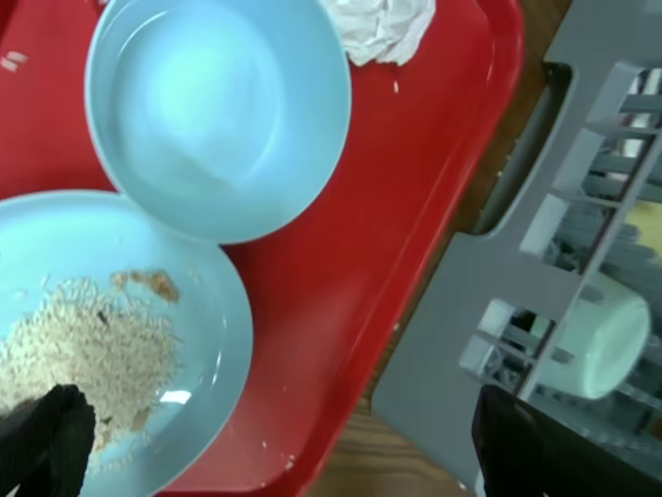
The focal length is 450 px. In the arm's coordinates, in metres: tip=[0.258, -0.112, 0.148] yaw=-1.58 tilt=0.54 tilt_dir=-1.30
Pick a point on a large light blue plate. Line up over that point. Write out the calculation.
Large light blue plate: pixel (66, 235)
Going straight down, the gripper lands at: (125, 231)
Error right in the image ≈ -0.027 m
Error up in the image ≈ 0.001 m
Image right, in the arm's axes = (cos(yaw), sin(yaw)) = (cos(-1.58), sin(-1.58)) = (-0.009, -1.000)
Image up, in the arm's axes = (-sin(yaw), cos(yaw)) = (1.000, -0.009)
Move = error right × image right + error up × image up = -0.027 × (-0.009, -1.000) + 0.001 × (1.000, -0.009) = (0.001, 0.027) m
Goal = tip + move = (0.258, -0.112) + (0.001, 0.027) = (0.259, -0.085) m
Distance to move = √(0.001² + 0.027²) = 0.027 m
Lined up already (within 0.02 m)? 0.027 ≥ 0.02, so no
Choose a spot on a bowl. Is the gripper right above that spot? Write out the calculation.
Bowl: pixel (219, 76)
Going straight down, the gripper lands at: (125, 231)
Error right in the image ≈ 0.053 m
Error up in the image ≈ 0.073 m
Image right, in the arm's axes = (cos(yaw), sin(yaw)) = (cos(-1.58), sin(-1.58)) = (-0.009, -1.000)
Image up, in the arm's axes = (-sin(yaw), cos(yaw)) = (1.000, -0.009)
Move = error right × image right + error up × image up = 0.053 × (-0.009, -1.000) + 0.073 × (1.000, -0.009) = (0.073, -0.054) m
Goal = tip + move = (0.258, -0.112) + (0.073, -0.054) = (0.331, -0.166) m
Distance to move = √(0.073² + (-0.054)²) = 0.091 m
Lined up (within 0.02 m)? 0.091 ≥ 0.02, so no
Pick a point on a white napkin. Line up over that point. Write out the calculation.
White napkin: pixel (382, 25)
Going straight down, the gripper lands at: (125, 231)
Error right in the image ≈ 0.145 m
Error up in the image ≈ 0.103 m
Image right, in the arm's axes = (cos(yaw), sin(yaw)) = (cos(-1.58), sin(-1.58)) = (-0.009, -1.000)
Image up, in the arm's axes = (-sin(yaw), cos(yaw)) = (1.000, -0.009)
Move = error right × image right + error up × image up = 0.145 × (-0.009, -1.000) + 0.103 × (1.000, -0.009) = (0.102, -0.146) m
Goal = tip + move = (0.258, -0.112) + (0.102, -0.146) = (0.360, -0.258) m
Distance to move = √(0.102² + (-0.146)²) = 0.178 m
Lined up already (within 0.02 m)? 0.178 ≥ 0.02, so no
